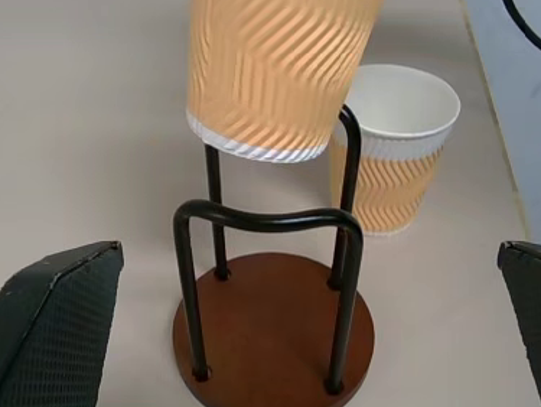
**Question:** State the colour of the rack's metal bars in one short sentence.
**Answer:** The rack's metal bars are black.

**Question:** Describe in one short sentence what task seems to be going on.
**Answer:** The robot seems to be placing paper cups on or taking them off a rack with a round wooden base.

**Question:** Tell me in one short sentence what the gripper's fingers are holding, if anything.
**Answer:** The gripper's fingers are wide apart and aren't holding anything.

**Question:** Find the real distance, not the image one, between the point at [371, 185] and the holder at [276, 337].
**Answer:** In the real scene, the point at [371, 185] and the holder at [276, 337] are separated by 10.0 centimeters, point to point.

